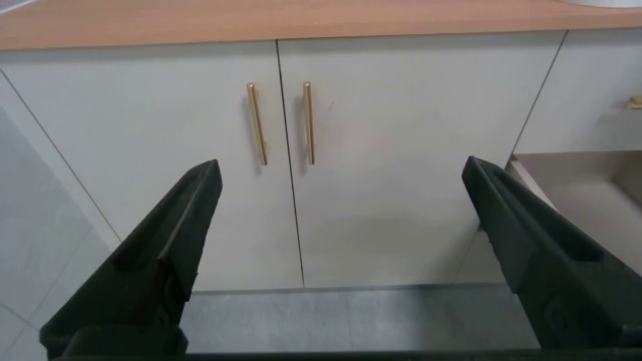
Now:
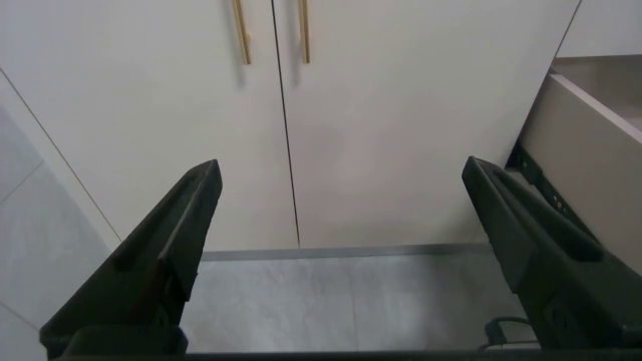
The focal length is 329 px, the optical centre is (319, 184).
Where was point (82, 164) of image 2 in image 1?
[123, 228]
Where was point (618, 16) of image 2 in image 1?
[560, 125]
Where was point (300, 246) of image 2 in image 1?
[304, 285]
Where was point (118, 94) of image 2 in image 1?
[158, 180]
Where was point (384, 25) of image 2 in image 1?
[374, 133]
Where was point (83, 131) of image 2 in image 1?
[126, 206]
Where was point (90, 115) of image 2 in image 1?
[133, 195]
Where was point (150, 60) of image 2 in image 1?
[186, 158]
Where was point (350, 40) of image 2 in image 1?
[347, 143]
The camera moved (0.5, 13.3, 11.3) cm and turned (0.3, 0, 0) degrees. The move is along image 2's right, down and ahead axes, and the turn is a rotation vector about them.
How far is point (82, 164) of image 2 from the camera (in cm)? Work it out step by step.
Match in image 1: (123, 228)
Lens distortion: small
Corrected for the turn = (123, 228) rotated by (-0.3, 0, 0) degrees = (123, 230)
Disparity in y = 230 - 164 = 66 px
Pixels from centre = 230 - 184 = 46 px
Depth = (focal length * move down - pixels from centre * move ahead) / disparity = (329 * 13.3 - 46 * 11.3) / 66 = (4375.7 - 519.8) / 66 = 3855.9 / 66 = 58.4 cm
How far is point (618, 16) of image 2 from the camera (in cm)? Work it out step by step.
Match in image 1: (560, 125)
Lens distortion: small
Corrected for the turn = (560, 125) rotated by (-0.3, 0, 0) degrees = (560, 127)
Disparity in y = 127 - 16 = 111 px
Pixels from centre = 127 - 184 = -57 px
Depth = (focal length * move down - pixels from centre * move ahead) / disparity = (329 * 13.3 - (-57) * 11.3) / 111 = (4375.7 - (-644.1)) / 111 = 5019.8 / 111 = 45.2 cm
